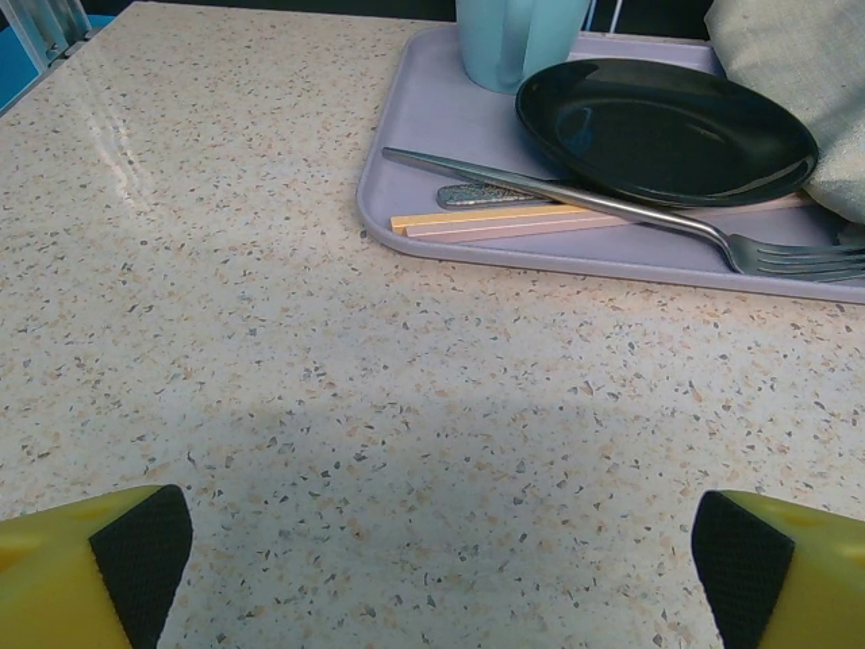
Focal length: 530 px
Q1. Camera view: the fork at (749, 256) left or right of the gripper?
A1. Right.

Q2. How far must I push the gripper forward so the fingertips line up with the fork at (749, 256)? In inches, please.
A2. Approx. 6.0 in.

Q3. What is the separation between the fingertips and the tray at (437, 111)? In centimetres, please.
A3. Approx. 26.1 cm.

